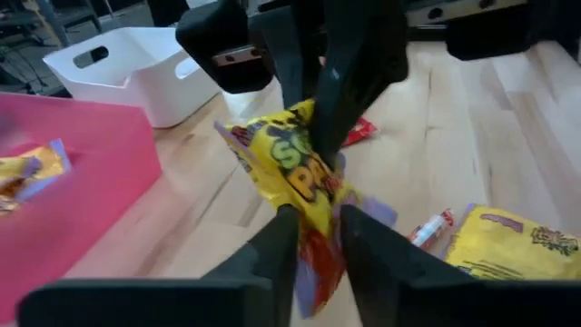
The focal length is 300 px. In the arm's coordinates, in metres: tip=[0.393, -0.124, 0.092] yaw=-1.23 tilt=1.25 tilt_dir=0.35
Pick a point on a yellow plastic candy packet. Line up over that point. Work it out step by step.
Yellow plastic candy packet: at (505, 248)
Spot straight below the gripper: (320, 217)
Error right in the image ≈ 0.118 m
Error up in the image ≈ 0.036 m, after correcting for the viewing angle (in raw pixels, the point is below the landing spot)
Image right, in the arm's axes = (cos(yaw), sin(yaw)) = (cos(-1.23), sin(-1.23)) = (0.334, -0.942)
Image up, in the arm's axes = (-sin(yaw), cos(yaw)) = (0.942, 0.334)
Move = error right × image right + error up × image up = 0.118 × (0.334, -0.942) + 0.036 × (0.942, 0.334) = (0.073, -0.099) m
New position = tip + move = (0.393, -0.124) + (0.073, -0.099) = (0.466, -0.223) m
Length of the move = √(0.073² + (-0.099)²) = 0.123 m
Lined up to begin with (within 0.02 m)? 0.123 ≥ 0.02, so no
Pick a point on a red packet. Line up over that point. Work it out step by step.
Red packet: at (364, 128)
Spot straight below the gripper: (320, 217)
Error right in the image ≈ 0.062 m
Error up in the image ≈ 0.196 m
Image right, in the arm's axes = (cos(yaw), sin(yaw)) = (cos(-1.23), sin(-1.23)) = (0.334, -0.942)
Image up, in the arm's axes = (-sin(yaw), cos(yaw)) = (0.942, 0.334)
Move = error right × image right + error up × image up = 0.062 × (0.334, -0.942) + 0.196 × (0.942, 0.334) = (0.205, 0.007) m
New position = tip + move = (0.393, -0.124) + (0.205, 0.007) = (0.598, -0.117) m
Length of the move = √(0.205² + 0.007²) = 0.205 m
Lined up to begin with (within 0.02 m)? 0.205 ≥ 0.02, so no
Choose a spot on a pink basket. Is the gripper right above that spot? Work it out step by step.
Pink basket: at (57, 225)
Spot straight below the gripper: (320, 217)
Error right in the image ≈ -0.179 m
Error up in the image ≈ 0.061 m, after correcting for the viewing angle (in raw pixels, the point is below the landing spot)
Image right, in the arm's axes = (cos(yaw), sin(yaw)) = (cos(-1.23), sin(-1.23)) = (0.334, -0.942)
Image up, in the arm's axes = (-sin(yaw), cos(yaw)) = (0.942, 0.334)
Move = error right × image right + error up × image up = -0.179 × (0.334, -0.942) + 0.061 × (0.942, 0.334) = (-0.002, 0.189) m
New position = tip + move = (0.393, -0.124) + (-0.002, 0.189) = (0.391, 0.065) m
Length of the move = √((-0.002)² + 0.189²) = 0.189 m
Lined up (within 0.02 m)? 0.189 ≥ 0.02, so no
